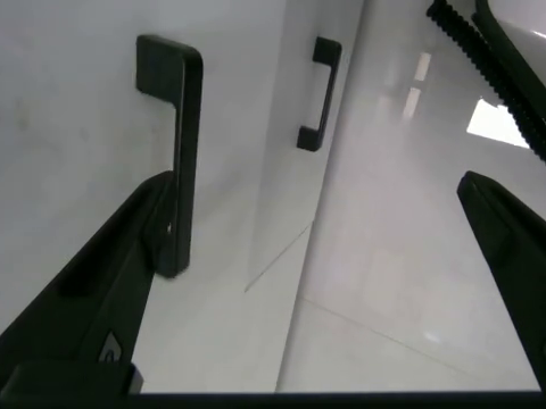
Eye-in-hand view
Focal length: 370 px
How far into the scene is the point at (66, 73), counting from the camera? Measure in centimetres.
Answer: Around 14.0 centimetres.
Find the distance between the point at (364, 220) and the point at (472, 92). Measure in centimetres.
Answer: ~20.3 centimetres
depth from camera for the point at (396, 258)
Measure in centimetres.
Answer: About 50.8 centimetres from the camera.
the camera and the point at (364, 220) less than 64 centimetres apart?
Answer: yes
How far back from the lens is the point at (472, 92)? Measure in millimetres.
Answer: Around 385 millimetres.
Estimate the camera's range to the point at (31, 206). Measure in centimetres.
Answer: 14.6 centimetres.
